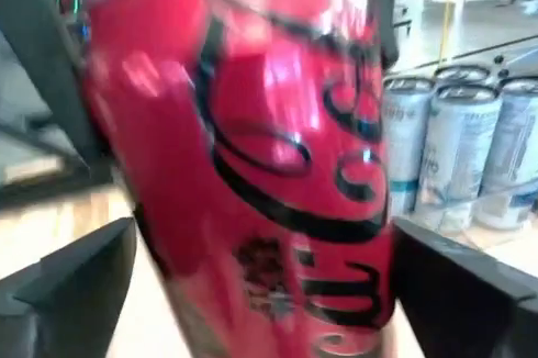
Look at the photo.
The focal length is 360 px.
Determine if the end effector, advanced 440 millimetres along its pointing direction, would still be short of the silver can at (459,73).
nope
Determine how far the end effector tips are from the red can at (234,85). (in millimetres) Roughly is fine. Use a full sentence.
The distance from the fingertips to the red can at (234,85) is 55 millimetres.
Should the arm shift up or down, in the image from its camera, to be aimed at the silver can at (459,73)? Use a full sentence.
The gripper, to aim squarely at the silver can at (459,73), must move in the image up.
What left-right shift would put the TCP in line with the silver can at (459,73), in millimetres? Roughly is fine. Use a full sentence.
Lining my fingers up with the silver can at (459,73) takes a sideways move of 264 millimetres to the right.
